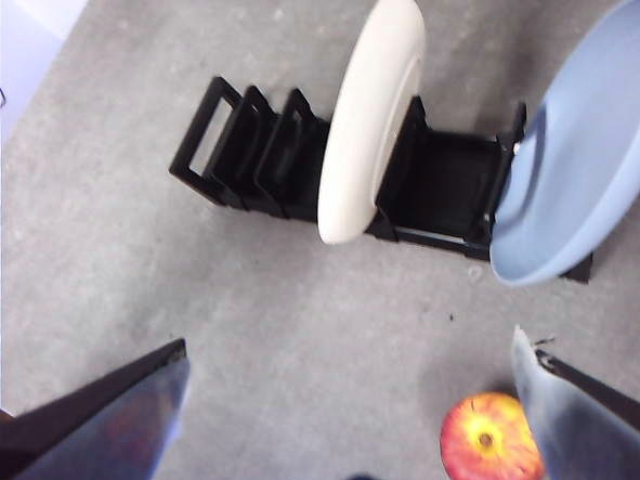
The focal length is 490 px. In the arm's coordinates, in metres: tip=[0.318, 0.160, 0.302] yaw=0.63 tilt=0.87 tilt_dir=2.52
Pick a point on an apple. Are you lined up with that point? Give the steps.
Apple: at (490, 446)
Going straight down, the gripper lands at: (471, 436)
Error right in the image: about 0.011 m
Error up in the image: about -0.007 m
Image right, in the arm's axes = (cos(yaw), sin(yaw)) = (cos(0.63), sin(0.63)) = (0.808, 0.589)
Image up, in the arm's axes = (-sin(yaw), cos(yaw)) = (-0.589, 0.808)
Move = error right * image right + error up * image up = 0.011 * (0.808, 0.589) + (-0.007) * (-0.589, 0.808) = (0.013, 0.001) m
New position = tip + move = (0.318, 0.160) + (0.013, 0.001) = (0.331, 0.161) m
Distance to move = sqrt(0.013^2 + 0.001^2) = 0.013 m
Lined up (within 0.02 m)? 0.013 < 0.02, so yes
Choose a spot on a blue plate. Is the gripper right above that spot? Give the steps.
Blue plate: at (590, 142)
Going straight down, the gripper lands at: (471, 436)
Error right in the image: about 0.105 m
Error up in the image: about 0.190 m
Image right, in the arm's axes = (cos(yaw), sin(yaw)) = (cos(0.63), sin(0.63)) = (0.808, 0.589)
Image up, in the arm's axes = (-sin(yaw), cos(yaw)) = (-0.589, 0.808)
Move = error right * image right + error up * image up = 0.105 * (0.808, 0.589) + 0.190 * (-0.589, 0.808) = (-0.027, 0.215) m
New position = tip + move = (0.318, 0.160) + (-0.027, 0.215) = (0.291, 0.375) m
Distance to move = sqrt((-0.027)^2 + 0.215^2) = 0.217 m
Lined up (within 0.02 m)? 0.217 >= 0.02, so no
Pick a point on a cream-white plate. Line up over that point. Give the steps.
Cream-white plate: at (370, 120)
Going straight down, the gripper lands at: (471, 436)
Error right in the image: about -0.030 m
Error up in the image: about 0.175 m
Image right, in the arm's axes = (cos(yaw), sin(yaw)) = (cos(0.63), sin(0.63)) = (0.808, 0.589)
Image up, in the arm's axes = (-sin(yaw), cos(yaw)) = (-0.589, 0.808)
Move = error right * image right + error up * image up = -0.030 * (0.808, 0.589) + 0.175 * (-0.589, 0.808) = (-0.127, 0.124) m
New position = tip + move = (0.318, 0.160) + (-0.127, 0.124) = (0.191, 0.284) m
Distance to move = sqrt((-0.127)^2 + 0.124^2) = 0.177 m
Already lined up (within 0.02 m)? 0.177 >= 0.02, so no
